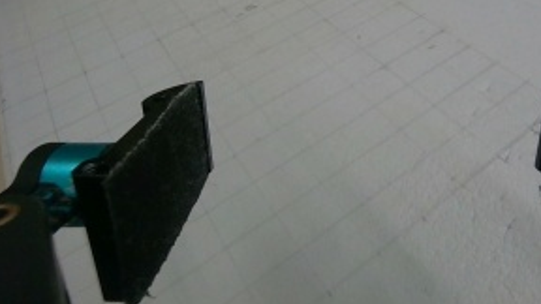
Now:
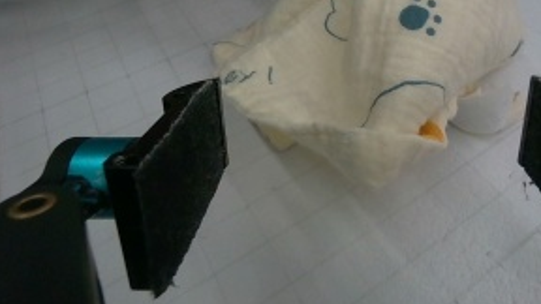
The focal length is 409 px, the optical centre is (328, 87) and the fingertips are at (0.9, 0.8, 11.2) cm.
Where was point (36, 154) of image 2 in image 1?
[41, 129]
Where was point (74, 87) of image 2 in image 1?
[73, 69]
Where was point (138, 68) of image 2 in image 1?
[131, 49]
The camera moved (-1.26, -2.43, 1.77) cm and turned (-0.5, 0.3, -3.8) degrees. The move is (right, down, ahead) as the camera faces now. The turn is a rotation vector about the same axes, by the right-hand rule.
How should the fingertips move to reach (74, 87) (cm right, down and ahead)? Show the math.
In image 1: (73, 69)
Lens distortion: small
With the camera's turn undone = (73, 69) rotated by (0.5, -0.3, 3.8) degrees = (72, 48)
Shift in y = 48 - 87 = -39 px
Pixels from centre = 48 - 87 = -39 px
Depth = (focal length * move down - pixels from centre * move ahead) / shift = (409 * (-2.43) - (-39) * 1.77) / (-39) = (-993.87 - (-69.03)) / (-39) = -924.84 / (-39) = 23.7 cm
Right of the camera ~ -14.9 cm
Down from the camera ~ 0.0 cm
From the fingertips = (right, down, depth) - fingertips = (-14.9, 0.0, 23.7) - (0.9, 0.8, 11.2) = (-15.8, -0.8, 12.5) cm
Between the fingers? no
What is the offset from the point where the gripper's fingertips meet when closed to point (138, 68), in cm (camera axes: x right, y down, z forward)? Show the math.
In image 1: (131, 49)
Lens distortion: small
With the camera's turn undone = (131, 49) rotated by (0.5, -0.3, 3.8) degrees = (131, 32)
Shift in y = 32 - 68 = -36 px
Pixels from centre = 32 - 87 = -55 px
Depth = (focal length * move down - pixels from centre * move ahead) / shift = (409 * (-2.43) - (-55) * 1.77) / (-36) = (-993.87 - (-97.35)) / (-36) = -896.52 / (-36) = 24.9 cm
Right of the camera = (x - centre x) * depth / focal length = (138 - 328) * 24.9 / 409 = -11.6 cm
Down from the camera = (y - centre y) * depth / focal length = (68 - 87) * 24.9 / 409 = -1.2 cm
From the fingertips = (right, down, depth) - fingertips = (-11.6, -1.2, 24.9) - (0.9, 0.8, 11.2) = (-12.5, -2.0, 13.7) cm
Between the fingers? no
